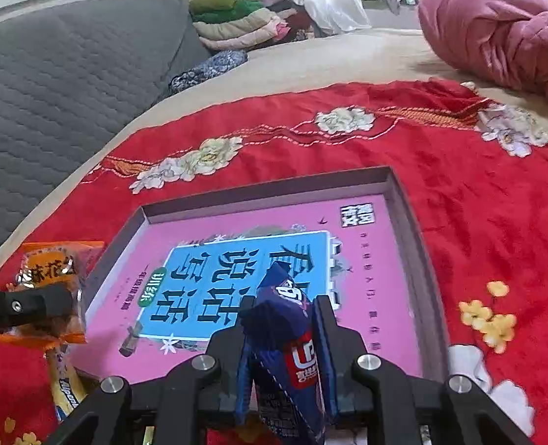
the camera and the point at [42, 116] more than 200 centimetres apart? True or false?
=> False
is there a dark blue snack packet here
True or false?
=> True
Find the box. Give the pixel, then the depth in centimeters.
=> [414, 237], 20.8 centimetres
Let me know the depth of the orange bag. Use centimeters. Digits only.
=> 14.9
What's the straight distance from the point at [460, 266] over to the point at [279, 63] in centimeters? Digits only.
=> 108.1
